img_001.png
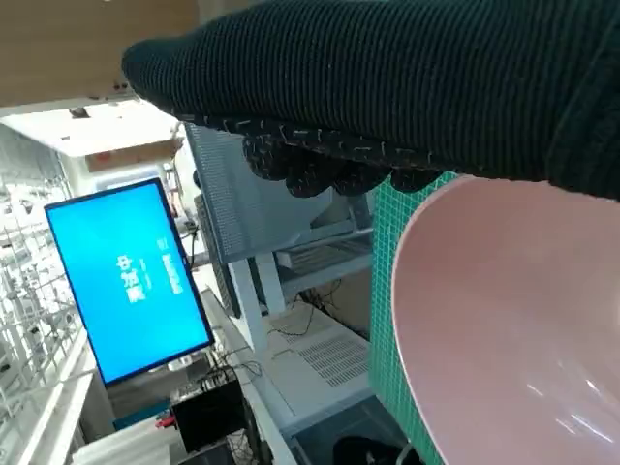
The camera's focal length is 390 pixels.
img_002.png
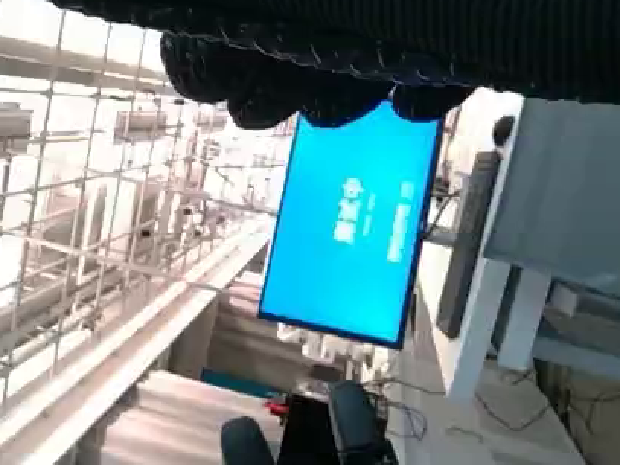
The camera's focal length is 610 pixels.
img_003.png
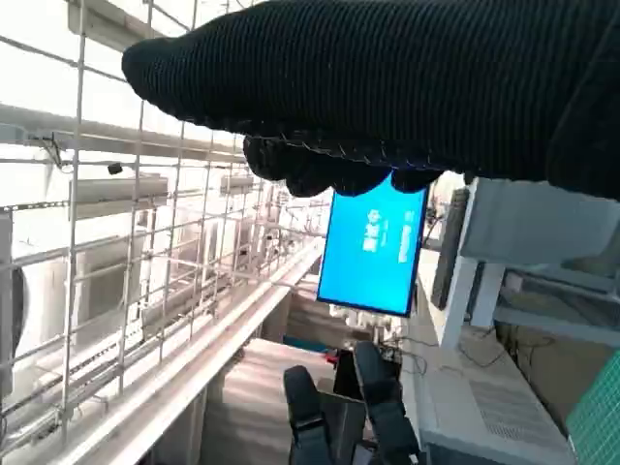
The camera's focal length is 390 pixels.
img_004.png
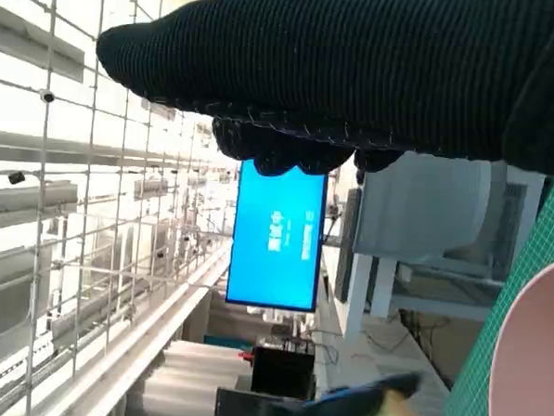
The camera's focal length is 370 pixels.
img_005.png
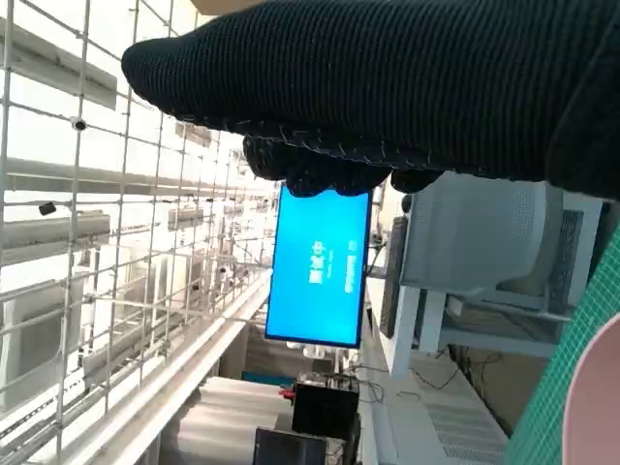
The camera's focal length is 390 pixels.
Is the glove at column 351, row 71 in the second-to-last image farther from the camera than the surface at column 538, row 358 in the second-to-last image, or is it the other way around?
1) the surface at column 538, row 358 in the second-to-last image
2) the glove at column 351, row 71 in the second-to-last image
1
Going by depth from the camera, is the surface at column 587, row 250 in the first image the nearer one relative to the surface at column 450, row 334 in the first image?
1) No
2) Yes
2
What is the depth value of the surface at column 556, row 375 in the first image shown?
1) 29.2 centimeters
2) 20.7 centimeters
2
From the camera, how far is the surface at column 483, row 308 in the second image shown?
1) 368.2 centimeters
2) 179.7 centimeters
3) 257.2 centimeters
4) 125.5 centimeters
4
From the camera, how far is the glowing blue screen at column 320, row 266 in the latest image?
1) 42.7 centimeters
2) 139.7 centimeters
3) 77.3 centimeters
2
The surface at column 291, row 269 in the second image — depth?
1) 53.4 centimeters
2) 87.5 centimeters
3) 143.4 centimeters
3
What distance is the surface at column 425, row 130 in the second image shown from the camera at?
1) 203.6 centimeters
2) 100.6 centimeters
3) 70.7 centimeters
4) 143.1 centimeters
4
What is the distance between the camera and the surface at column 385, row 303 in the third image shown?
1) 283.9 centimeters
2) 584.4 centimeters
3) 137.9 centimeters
3
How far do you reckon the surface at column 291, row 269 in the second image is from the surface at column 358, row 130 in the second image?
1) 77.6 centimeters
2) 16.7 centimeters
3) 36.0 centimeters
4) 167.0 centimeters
3
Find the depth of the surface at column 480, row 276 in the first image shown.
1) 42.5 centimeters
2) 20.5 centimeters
2
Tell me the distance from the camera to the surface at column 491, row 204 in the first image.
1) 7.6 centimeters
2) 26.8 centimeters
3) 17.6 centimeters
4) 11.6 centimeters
3
